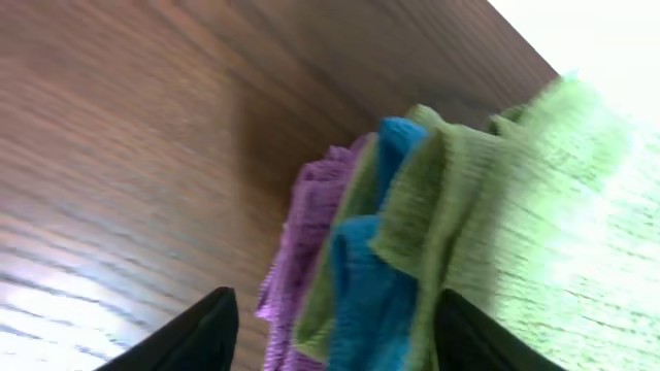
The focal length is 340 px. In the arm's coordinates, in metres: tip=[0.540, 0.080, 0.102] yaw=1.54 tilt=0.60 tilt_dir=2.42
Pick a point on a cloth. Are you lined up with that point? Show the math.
Cloth: at (324, 175)
Spot straight below the gripper: (254, 242)
Gap right in the image ~ 0.029 m
Gap up in the image ~ 0.039 m
Image right, in the arm's axes = (cos(yaw), sin(yaw)) = (cos(1.54), sin(1.54)) = (0.031, 1.000)
Image up, in the arm's axes = (-sin(yaw), cos(yaw)) = (-1.000, 0.031)
Move = gap right * image right + gap up * image up = 0.029 * (0.031, 1.000) + 0.039 * (-1.000, 0.031) = (-0.038, 0.030) m
Target = tip + move = (0.540, 0.080) + (-0.038, 0.030) = (0.502, 0.110) m
Length of the move = sqrt((-0.038)**2 + 0.030**2) = 0.048 m
Lined up (within 0.02 m)? 0.048 >= 0.02, so no
